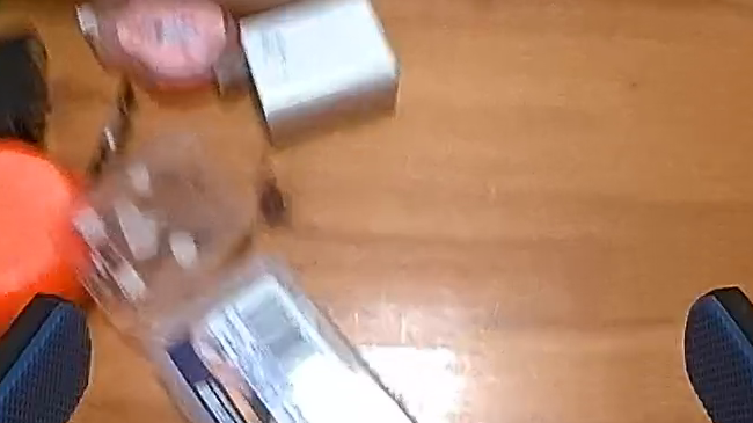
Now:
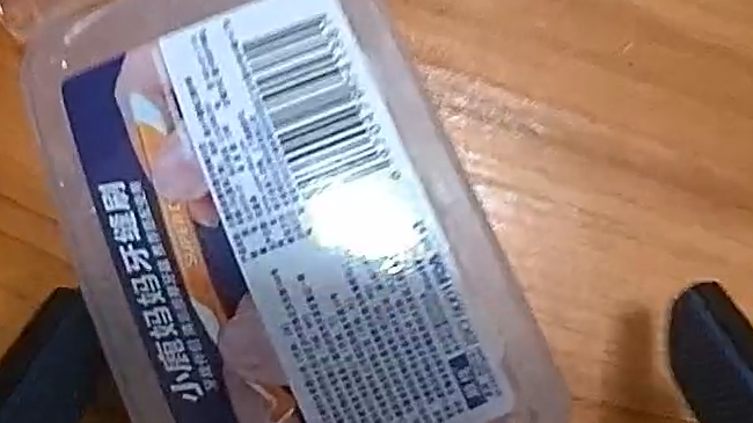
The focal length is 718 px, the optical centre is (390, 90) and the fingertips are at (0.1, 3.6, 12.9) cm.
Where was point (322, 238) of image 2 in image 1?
[299, 388]
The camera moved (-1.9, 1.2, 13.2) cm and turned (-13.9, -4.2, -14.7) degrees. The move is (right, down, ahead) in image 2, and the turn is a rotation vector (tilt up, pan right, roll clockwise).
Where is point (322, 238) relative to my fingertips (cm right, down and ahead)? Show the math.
In image 1: (299, 388)
Lens distortion: too large to triangulate
Depth: about 9.4 cm
Right of the camera = (x - centre x) * depth / focal length = (322 - 390) * 9.4 / 718 = -0.9 cm
Down from the camera = (y - centre y) * depth / focal length = (238 - 90) * 9.4 / 718 = 1.9 cm
Offset = (right, down, depth) - fingertips = (-0.9, 1.9, 9.4) - (0.1, 3.6, 12.9) = (-1.0, -1.7, -3.5) cm
If I closed now, would that point be between the fingertips? no
